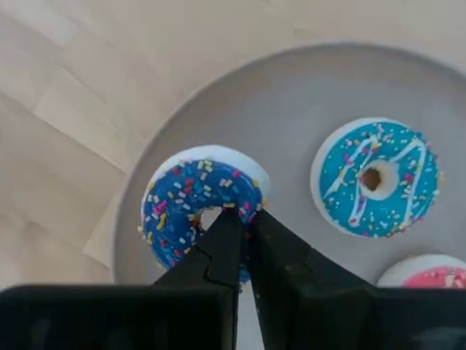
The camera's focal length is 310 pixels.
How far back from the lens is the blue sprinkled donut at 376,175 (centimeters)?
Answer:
13.2
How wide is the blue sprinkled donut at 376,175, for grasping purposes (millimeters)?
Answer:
49
